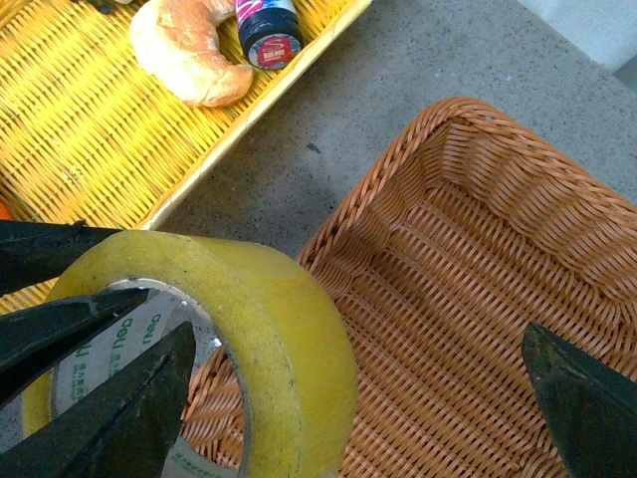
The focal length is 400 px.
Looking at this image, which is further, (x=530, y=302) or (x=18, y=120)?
(x=18, y=120)

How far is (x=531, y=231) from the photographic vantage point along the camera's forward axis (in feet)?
0.94

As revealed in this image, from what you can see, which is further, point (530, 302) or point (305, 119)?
point (305, 119)

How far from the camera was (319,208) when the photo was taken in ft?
1.04

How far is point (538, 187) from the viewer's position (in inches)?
10.22

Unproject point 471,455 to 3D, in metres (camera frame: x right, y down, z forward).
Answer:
(0.106, 0.147, 0.273)

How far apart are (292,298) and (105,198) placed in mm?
261

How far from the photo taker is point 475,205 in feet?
0.98

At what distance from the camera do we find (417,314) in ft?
0.94

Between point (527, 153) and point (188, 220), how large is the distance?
0.25m

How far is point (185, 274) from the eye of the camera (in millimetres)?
116

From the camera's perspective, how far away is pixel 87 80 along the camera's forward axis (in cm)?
33.4

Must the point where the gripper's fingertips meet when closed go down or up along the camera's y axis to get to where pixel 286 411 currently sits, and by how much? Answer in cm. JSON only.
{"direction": "down", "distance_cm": 2.2}

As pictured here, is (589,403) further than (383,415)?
No

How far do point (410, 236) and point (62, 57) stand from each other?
0.33 m

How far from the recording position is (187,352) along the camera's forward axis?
100 mm

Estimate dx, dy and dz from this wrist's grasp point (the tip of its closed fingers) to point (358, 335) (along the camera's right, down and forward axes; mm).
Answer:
(21, 44, 188)

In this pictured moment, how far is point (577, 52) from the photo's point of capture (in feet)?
1.07

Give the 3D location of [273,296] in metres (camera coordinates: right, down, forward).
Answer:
(-0.013, 0.015, 0.117)

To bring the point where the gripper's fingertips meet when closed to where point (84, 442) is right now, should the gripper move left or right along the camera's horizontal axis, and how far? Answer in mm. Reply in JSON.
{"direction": "left", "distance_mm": 48}

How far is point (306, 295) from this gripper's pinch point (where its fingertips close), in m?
0.04

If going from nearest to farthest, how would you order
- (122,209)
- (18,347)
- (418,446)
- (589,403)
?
(589,403) → (18,347) → (418,446) → (122,209)

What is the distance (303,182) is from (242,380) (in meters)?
0.23

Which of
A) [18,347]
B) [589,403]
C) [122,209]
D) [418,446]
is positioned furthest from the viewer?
[122,209]

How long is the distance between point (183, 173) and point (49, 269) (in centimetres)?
20.1

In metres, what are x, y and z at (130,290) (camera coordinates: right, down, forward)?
(-0.061, 0.015, 0.127)

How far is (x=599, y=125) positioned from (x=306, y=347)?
327 mm
